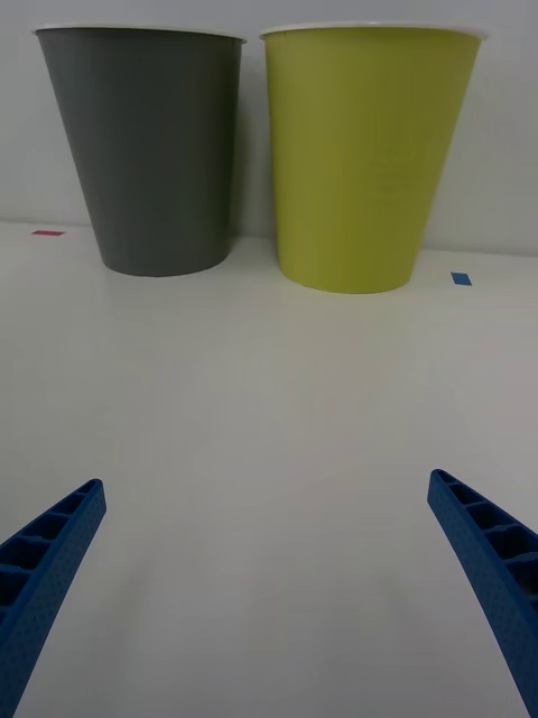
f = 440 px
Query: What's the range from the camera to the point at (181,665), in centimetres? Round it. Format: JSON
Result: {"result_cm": 17}
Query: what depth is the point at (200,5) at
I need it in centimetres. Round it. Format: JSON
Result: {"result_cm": 48}
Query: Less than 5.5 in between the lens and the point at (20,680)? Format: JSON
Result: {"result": true}
